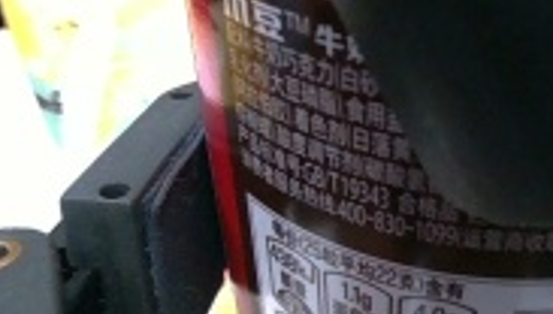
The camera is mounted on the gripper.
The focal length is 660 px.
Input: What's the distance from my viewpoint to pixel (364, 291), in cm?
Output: 6.7 centimetres
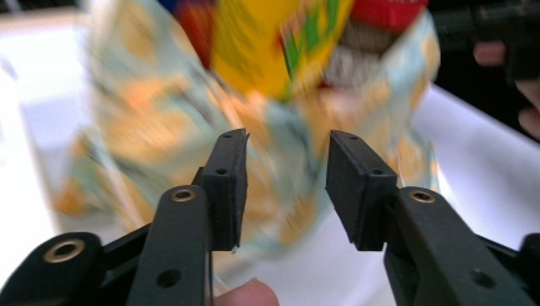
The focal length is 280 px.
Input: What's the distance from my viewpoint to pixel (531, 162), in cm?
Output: 28.3 centimetres
